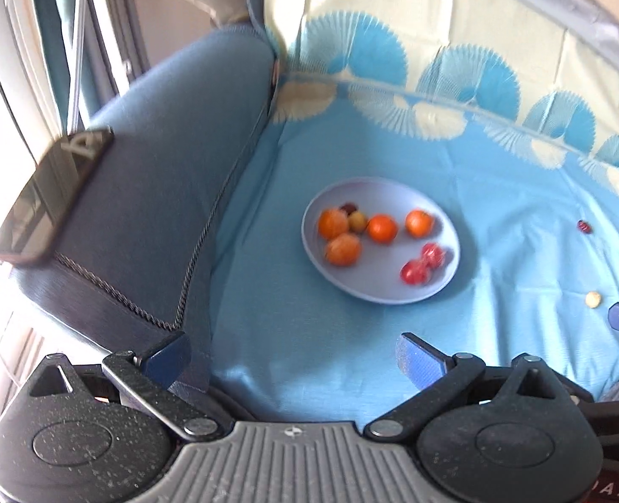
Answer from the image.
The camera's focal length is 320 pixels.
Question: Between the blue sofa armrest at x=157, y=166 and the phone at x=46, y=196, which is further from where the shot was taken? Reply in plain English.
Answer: I think the blue sofa armrest.

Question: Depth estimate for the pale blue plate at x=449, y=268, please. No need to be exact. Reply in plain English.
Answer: It's 14 inches away.

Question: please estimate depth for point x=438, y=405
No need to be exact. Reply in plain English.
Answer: Looks like 3 inches.

